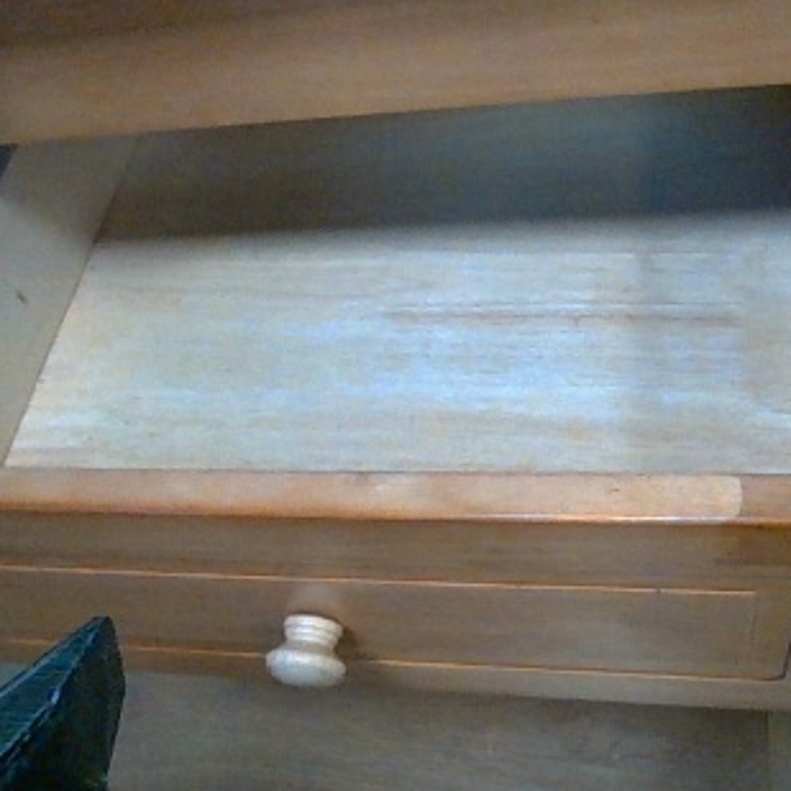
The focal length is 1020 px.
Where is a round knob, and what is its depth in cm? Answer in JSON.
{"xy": [303, 651], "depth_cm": 31.2}
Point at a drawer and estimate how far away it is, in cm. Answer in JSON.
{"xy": [515, 625], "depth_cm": 30.3}
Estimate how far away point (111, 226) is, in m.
0.502
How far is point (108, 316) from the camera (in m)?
0.468
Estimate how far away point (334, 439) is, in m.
0.405
